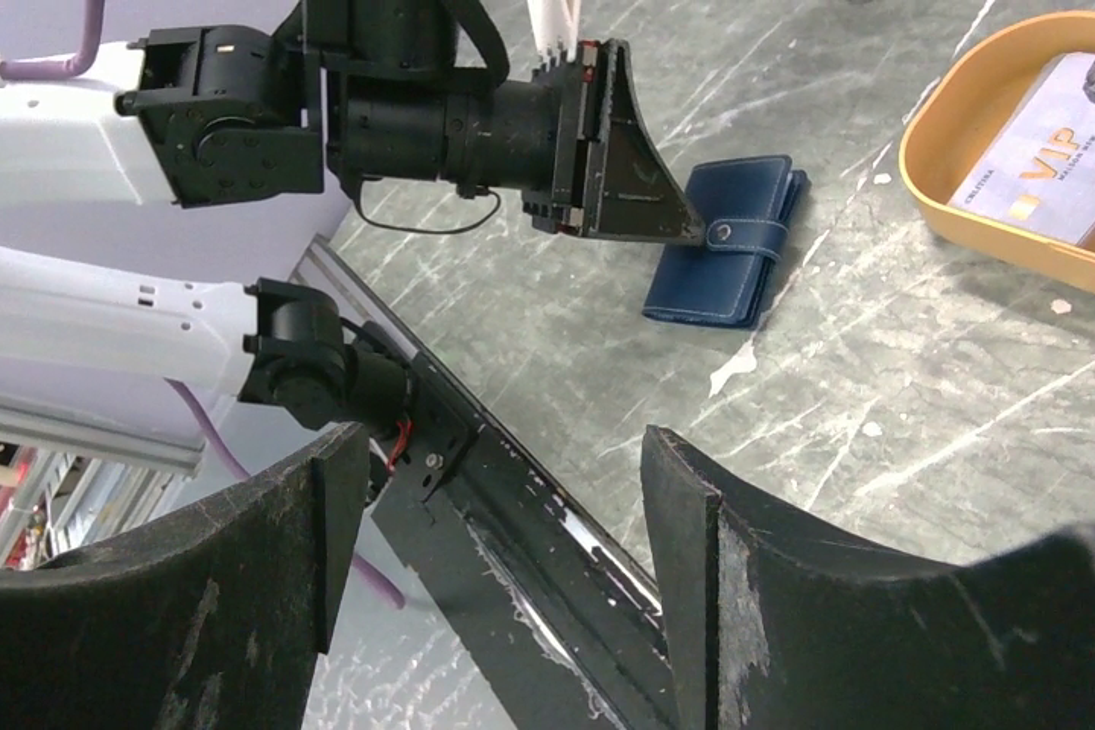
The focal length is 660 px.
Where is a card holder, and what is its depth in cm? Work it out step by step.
Position in the image: (712, 280)
Edge pixels: (697, 324), (757, 156)
Apparent size = sqrt((757 - 697)^2 + (324 - 156)^2) = 178 px
Physical size: about 10.5 cm
Depth = focal length * physical size / apparent size = 660 * 10.5 / 178 = 38.9 cm
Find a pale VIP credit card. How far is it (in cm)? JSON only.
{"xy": [1074, 148], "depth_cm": 28.4}
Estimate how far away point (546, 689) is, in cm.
38.3
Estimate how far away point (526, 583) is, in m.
0.42
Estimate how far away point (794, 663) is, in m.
0.06
